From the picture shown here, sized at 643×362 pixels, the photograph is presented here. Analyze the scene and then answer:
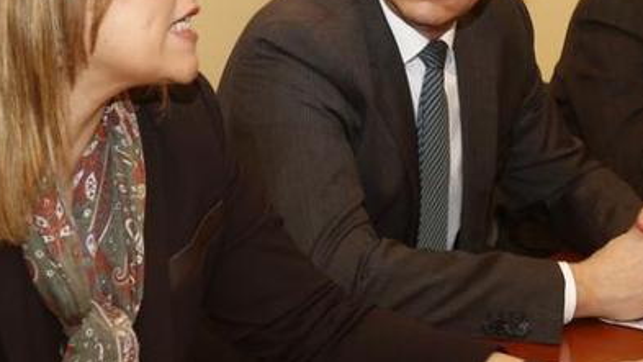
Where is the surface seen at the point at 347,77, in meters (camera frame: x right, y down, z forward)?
(0.04, -0.17, 2.63)

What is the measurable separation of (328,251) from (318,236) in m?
0.03

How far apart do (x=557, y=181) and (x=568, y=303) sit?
0.85 metres

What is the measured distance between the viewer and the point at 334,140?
2.54 meters

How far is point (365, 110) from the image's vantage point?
268cm

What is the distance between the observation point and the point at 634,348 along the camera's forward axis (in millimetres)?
2217

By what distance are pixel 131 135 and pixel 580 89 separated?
1.72m

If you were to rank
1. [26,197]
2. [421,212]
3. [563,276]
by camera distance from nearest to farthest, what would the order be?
[26,197] → [563,276] → [421,212]

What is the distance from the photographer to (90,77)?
191 cm

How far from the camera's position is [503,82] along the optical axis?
9.93 ft

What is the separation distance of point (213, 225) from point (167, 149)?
0.38 ft

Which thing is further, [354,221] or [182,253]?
[354,221]

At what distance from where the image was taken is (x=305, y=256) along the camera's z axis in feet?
7.25

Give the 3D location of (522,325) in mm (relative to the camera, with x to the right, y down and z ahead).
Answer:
(290, 207, 2265)

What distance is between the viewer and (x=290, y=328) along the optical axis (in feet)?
6.74

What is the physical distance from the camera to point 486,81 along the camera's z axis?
116 inches

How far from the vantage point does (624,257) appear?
2.32 metres

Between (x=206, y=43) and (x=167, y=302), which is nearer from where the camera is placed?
(x=167, y=302)

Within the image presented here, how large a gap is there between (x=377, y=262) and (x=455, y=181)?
561 millimetres

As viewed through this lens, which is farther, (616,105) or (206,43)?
(206,43)

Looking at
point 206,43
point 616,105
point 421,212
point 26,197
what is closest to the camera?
point 26,197

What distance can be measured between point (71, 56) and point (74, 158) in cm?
15

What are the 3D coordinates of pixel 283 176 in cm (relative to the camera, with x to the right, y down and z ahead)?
(-6, -1, 248)
